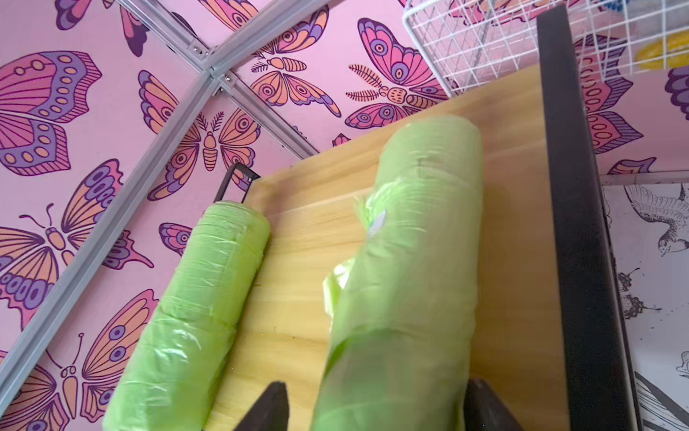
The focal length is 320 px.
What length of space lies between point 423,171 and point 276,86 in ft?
1.884

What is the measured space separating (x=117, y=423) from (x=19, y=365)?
0.428 m

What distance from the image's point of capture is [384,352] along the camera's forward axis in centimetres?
8.1

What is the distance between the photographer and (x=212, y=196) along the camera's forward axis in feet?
2.124

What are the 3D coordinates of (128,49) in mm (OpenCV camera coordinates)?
(-348, -251, 559)

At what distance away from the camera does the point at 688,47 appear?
0.444ft

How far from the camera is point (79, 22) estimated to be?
1.708 feet

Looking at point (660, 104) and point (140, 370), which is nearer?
point (140, 370)

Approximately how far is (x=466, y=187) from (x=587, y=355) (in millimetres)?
57

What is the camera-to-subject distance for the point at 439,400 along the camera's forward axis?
0.254 feet

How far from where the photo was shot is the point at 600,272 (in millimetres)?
84

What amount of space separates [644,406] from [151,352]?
0.451 m

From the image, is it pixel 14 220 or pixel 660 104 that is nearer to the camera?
pixel 660 104

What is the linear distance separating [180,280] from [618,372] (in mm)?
225

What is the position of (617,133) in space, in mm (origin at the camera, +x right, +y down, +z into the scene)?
(362, -100, 390)

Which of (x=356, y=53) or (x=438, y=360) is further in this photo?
(x=356, y=53)

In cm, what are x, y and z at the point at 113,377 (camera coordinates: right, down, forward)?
(-36.6, 24.3, 55.2)

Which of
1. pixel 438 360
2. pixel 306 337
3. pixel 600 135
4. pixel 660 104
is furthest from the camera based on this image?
pixel 600 135

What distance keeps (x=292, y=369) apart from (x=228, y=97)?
60.0 centimetres

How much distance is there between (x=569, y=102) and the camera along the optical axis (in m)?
0.117

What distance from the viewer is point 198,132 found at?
62.8 centimetres

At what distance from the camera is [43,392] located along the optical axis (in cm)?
50.1

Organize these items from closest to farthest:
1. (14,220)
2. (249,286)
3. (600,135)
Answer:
(249,286), (600,135), (14,220)
